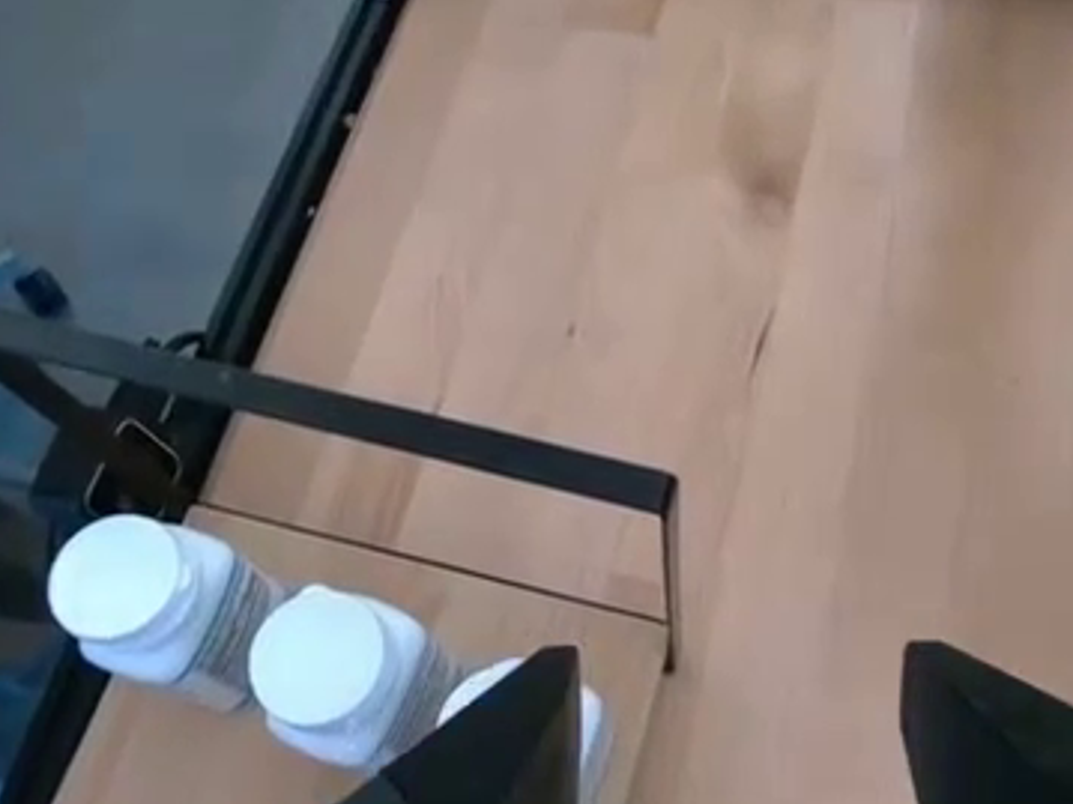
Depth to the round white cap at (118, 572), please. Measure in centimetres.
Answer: 28.7
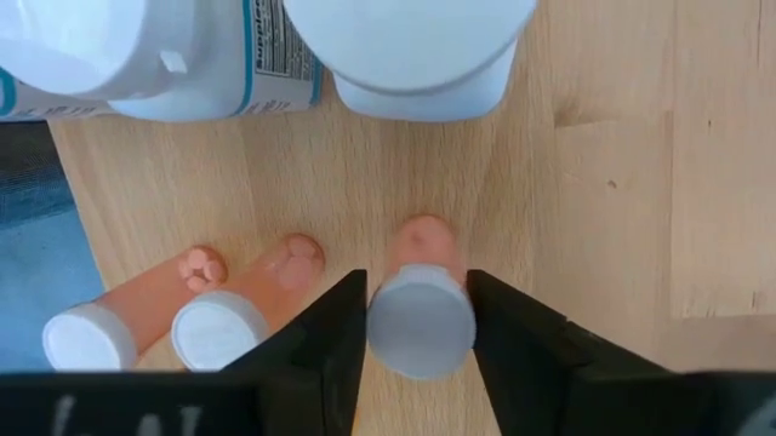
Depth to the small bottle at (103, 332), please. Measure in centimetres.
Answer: 11.9
